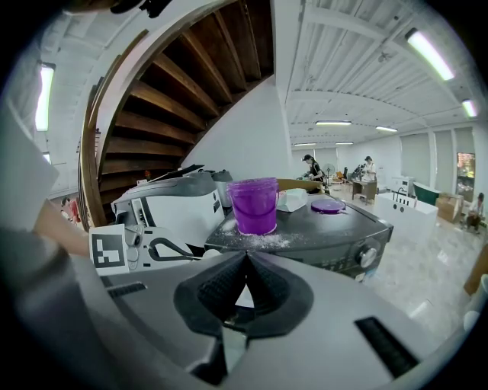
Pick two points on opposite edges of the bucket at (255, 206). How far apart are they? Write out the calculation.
Actual size ≈ 13.1 cm
Edge pixels: (233, 209), (276, 205)
Size in pixels = √((276 − 233)² + (209 − 205)²) = 43 px
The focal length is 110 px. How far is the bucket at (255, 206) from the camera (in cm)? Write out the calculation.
Depth = focal length × actual size ÷ size in pixels = 110 × 13.1 ÷ 43 = 33.5 cm
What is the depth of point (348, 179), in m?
4.416
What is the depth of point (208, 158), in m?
1.708
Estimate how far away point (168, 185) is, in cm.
49.4
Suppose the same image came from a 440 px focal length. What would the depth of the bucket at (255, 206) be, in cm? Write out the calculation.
Depth = focal length × actual size ÷ size in pixels = 440 × 13.1 ÷ 43 = 134.0 cm
